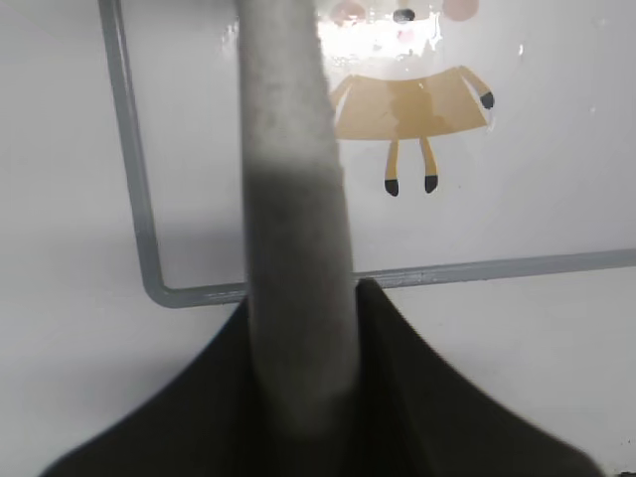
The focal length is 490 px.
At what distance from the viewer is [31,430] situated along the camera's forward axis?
0.220m

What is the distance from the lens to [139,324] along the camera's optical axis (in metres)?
0.212

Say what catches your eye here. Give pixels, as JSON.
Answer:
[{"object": "grey handle", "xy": [292, 199]}]

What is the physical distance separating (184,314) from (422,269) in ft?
0.340

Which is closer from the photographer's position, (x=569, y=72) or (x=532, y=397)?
(x=569, y=72)

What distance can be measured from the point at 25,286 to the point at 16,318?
15 millimetres

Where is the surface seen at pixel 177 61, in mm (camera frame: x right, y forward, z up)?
(-55, 187, 61)

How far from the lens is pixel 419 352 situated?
0.086 m

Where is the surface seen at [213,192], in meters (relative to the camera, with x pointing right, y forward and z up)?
(-0.043, 0.196, 0.011)

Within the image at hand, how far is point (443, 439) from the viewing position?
6.1cm

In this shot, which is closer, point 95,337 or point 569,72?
point 569,72

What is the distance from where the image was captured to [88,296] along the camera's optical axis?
209 millimetres

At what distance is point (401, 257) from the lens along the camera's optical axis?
0.661 ft

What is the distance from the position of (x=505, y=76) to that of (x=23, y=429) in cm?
25.5

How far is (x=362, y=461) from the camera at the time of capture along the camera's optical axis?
0.285 feet

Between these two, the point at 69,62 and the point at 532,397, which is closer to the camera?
the point at 69,62

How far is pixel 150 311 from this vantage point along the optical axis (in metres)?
0.211

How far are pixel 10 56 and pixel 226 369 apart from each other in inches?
6.94
